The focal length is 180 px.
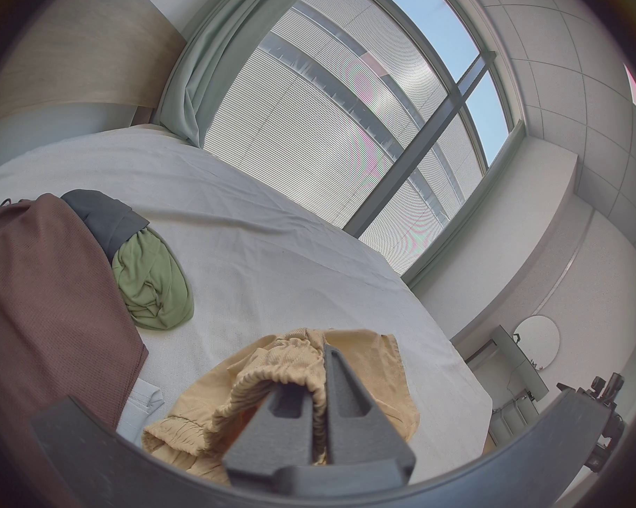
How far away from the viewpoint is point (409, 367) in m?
0.407

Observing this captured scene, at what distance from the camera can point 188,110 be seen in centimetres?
60.1

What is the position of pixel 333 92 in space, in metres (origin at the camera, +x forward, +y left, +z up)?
(0.889, -0.101, 1.004)

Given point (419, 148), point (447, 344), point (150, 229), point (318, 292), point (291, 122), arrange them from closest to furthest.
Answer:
1. point (150, 229)
2. point (318, 292)
3. point (447, 344)
4. point (291, 122)
5. point (419, 148)

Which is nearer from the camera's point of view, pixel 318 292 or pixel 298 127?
pixel 318 292

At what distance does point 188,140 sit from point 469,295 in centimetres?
253.4

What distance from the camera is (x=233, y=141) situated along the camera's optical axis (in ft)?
2.896

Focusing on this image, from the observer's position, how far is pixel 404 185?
1.354 metres

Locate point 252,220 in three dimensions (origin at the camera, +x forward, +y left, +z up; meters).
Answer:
(0.521, 0.197, 0.100)

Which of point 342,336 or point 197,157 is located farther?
point 197,157

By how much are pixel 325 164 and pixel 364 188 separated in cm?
40.5

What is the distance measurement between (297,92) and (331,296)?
1121 millimetres

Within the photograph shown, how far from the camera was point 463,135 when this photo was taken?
1246 millimetres

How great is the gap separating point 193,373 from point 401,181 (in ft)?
5.146

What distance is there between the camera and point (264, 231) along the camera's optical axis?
20.52 inches

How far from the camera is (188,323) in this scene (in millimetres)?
192

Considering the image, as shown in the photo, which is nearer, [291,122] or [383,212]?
[291,122]

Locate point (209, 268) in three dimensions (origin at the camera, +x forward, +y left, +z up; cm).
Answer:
(28.3, 18.7, -2.6)

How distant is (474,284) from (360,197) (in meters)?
1.461

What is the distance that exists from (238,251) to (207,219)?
108 mm

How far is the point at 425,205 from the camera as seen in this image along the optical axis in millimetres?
1542

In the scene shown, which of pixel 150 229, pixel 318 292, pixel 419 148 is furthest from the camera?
pixel 419 148

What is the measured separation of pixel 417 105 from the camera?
107.3 cm
